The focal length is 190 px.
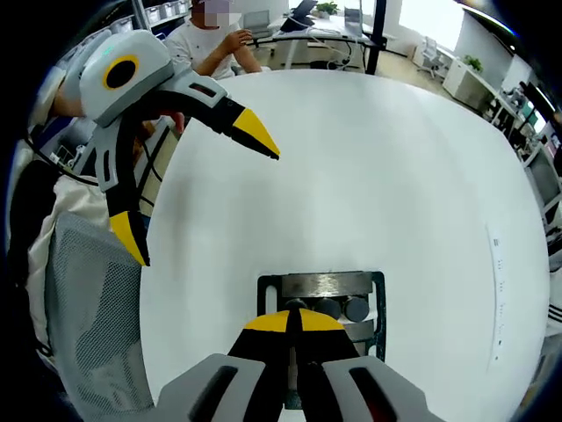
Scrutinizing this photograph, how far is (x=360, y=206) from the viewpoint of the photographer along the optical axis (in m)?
0.220

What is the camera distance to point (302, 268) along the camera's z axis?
197mm

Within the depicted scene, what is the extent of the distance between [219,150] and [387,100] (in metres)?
0.375

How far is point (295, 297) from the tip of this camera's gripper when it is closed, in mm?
19

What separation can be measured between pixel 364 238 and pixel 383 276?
49mm

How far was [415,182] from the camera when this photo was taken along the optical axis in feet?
0.756

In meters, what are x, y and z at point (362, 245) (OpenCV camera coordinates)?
(0.082, 0.025, 0.202)

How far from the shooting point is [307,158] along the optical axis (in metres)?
0.250

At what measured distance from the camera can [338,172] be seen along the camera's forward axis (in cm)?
23.9

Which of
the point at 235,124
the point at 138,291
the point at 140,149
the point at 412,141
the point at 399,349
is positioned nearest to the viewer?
the point at 235,124

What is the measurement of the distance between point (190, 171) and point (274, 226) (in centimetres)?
16.8

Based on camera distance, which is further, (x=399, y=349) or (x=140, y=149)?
(x=140, y=149)

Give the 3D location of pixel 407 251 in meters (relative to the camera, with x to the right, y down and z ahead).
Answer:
(0.145, 0.034, 0.196)

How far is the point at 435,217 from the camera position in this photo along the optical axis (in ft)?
0.686

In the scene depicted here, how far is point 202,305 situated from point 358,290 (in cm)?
17.0

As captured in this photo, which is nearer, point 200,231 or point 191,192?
point 200,231

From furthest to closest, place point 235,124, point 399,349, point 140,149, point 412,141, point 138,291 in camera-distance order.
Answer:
point 140,149, point 412,141, point 138,291, point 399,349, point 235,124

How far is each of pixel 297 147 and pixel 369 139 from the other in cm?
12.1

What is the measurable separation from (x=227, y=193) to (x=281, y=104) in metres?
0.215

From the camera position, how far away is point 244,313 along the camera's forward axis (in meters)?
0.181

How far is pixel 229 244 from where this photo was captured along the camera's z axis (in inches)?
8.28

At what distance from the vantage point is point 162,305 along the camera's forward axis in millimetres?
184

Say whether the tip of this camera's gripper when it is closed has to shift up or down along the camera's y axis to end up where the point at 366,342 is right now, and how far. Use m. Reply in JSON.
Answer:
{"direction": "down", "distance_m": 0.053}

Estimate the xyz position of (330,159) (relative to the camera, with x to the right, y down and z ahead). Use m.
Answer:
(0.056, -0.091, 0.248)

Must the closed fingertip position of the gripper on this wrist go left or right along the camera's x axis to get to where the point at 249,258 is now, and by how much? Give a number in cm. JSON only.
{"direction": "left", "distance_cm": 5.0}

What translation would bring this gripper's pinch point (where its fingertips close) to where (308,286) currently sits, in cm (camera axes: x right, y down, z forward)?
(1.1, -1.0, 2.2)
